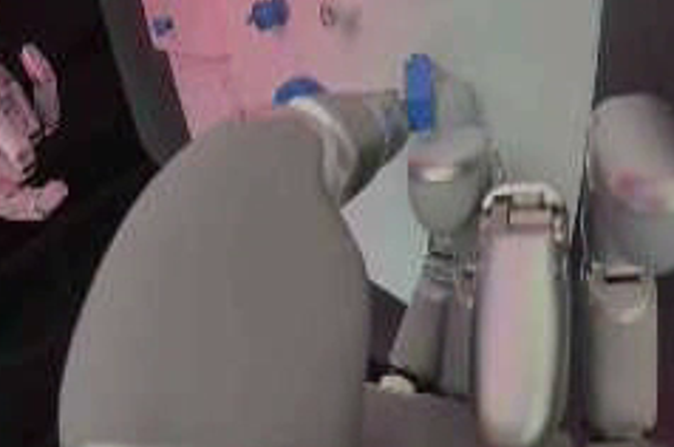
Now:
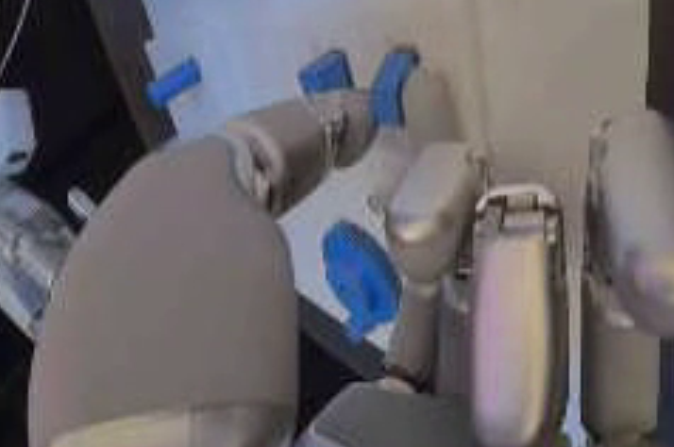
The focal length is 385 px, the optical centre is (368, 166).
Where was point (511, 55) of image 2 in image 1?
out of view
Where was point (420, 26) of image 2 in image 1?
out of view
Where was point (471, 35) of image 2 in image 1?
out of view
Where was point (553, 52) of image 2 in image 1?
out of view
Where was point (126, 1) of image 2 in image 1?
out of view
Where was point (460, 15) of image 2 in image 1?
out of view
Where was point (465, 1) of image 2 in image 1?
out of view
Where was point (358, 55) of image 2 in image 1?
out of view
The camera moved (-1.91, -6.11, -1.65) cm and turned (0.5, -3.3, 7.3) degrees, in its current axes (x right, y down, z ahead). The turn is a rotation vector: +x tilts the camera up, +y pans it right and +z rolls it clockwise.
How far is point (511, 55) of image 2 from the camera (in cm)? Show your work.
In image 1: out of view, so can't triangulate
Depth ~ 11.2 cm
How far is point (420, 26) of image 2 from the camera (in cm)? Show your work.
In image 1: out of view, so can't triangulate
Depth ~ 12.3 cm
